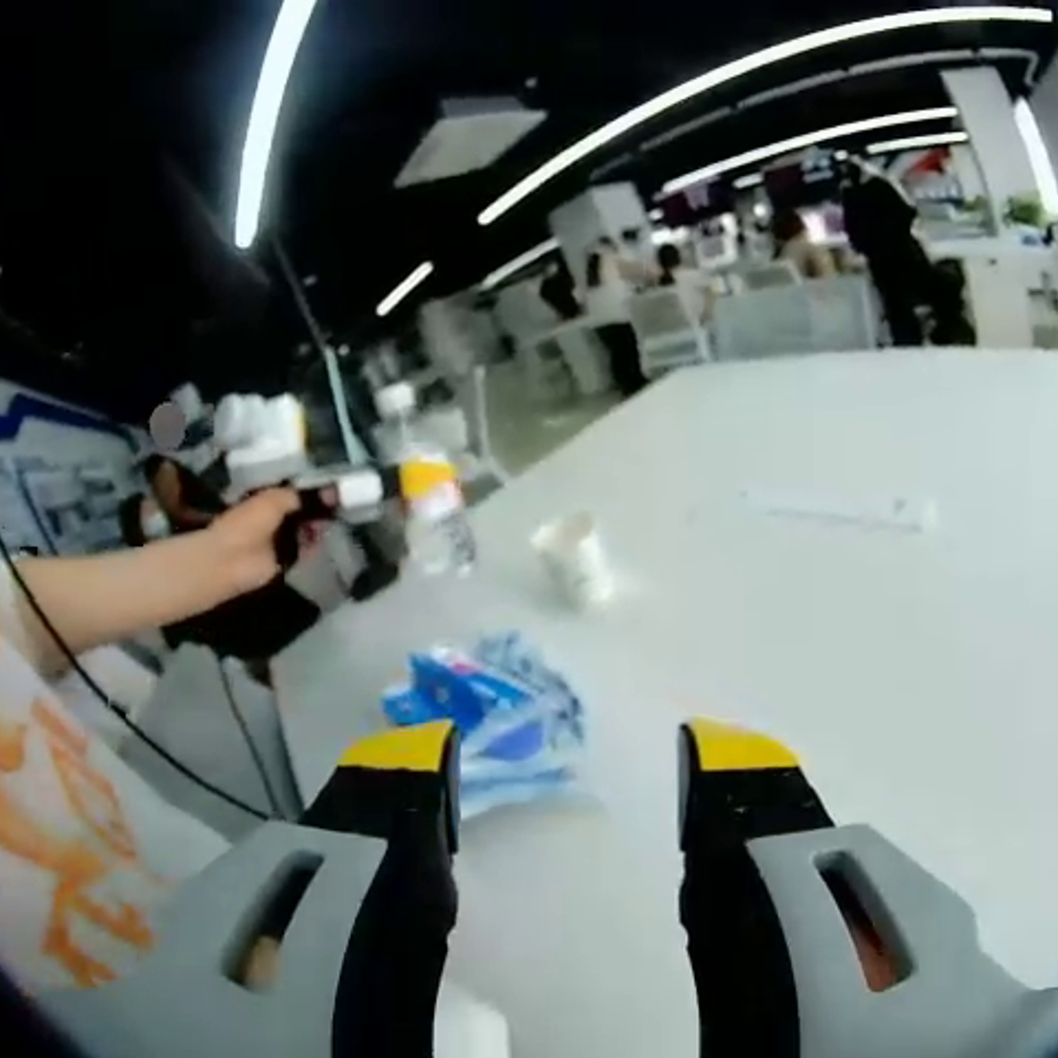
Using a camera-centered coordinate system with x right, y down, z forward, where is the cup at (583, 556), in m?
(0.025, 0.039, 0.444)
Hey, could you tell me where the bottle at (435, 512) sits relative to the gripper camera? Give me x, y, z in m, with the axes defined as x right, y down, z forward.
(-0.095, -0.003, 0.359)
